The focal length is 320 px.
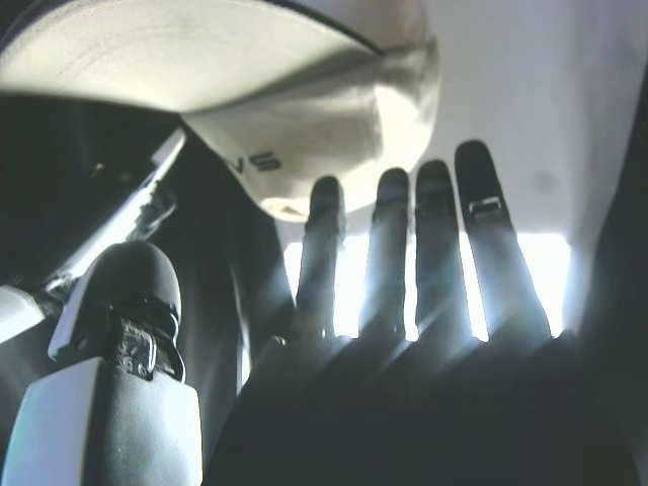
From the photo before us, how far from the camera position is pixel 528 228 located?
52.3cm

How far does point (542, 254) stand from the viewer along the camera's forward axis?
53.7cm

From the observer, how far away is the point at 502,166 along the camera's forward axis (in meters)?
0.49
